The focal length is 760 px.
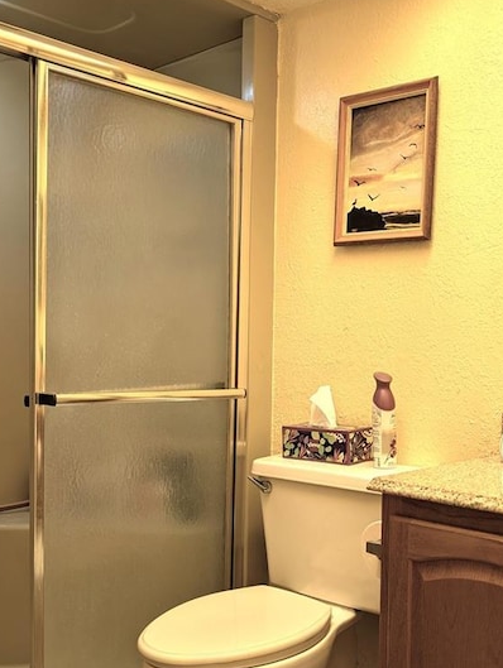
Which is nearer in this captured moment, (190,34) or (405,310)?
(405,310)

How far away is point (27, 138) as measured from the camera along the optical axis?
2.97 metres

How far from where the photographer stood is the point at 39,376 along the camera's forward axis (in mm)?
1906

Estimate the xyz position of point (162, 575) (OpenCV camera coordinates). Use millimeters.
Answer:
(-257, 699, 2191)

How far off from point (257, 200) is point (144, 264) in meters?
0.46

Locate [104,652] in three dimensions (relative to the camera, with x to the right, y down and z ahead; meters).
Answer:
(-0.40, 0.86, 2.05)

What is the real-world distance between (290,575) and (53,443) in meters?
0.72

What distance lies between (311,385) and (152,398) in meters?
0.50

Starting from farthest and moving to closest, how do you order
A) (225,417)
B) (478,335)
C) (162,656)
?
(225,417)
(478,335)
(162,656)

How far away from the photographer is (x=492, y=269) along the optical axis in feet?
6.22

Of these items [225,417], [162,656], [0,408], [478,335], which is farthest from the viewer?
[0,408]

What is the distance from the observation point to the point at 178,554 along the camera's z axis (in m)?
2.23

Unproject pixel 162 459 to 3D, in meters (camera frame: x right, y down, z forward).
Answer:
(-0.26, 0.36, 2.19)

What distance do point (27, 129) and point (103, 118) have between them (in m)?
1.04

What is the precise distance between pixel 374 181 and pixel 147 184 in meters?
0.64

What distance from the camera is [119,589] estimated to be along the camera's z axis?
2087 mm

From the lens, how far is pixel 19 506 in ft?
9.35

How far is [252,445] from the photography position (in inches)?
93.7

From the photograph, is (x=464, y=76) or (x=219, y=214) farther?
(x=219, y=214)

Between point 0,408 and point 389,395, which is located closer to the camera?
point 389,395

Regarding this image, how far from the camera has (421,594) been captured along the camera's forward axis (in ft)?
4.52

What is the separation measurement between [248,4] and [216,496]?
1.50m

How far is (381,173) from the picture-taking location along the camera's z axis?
2.14 m
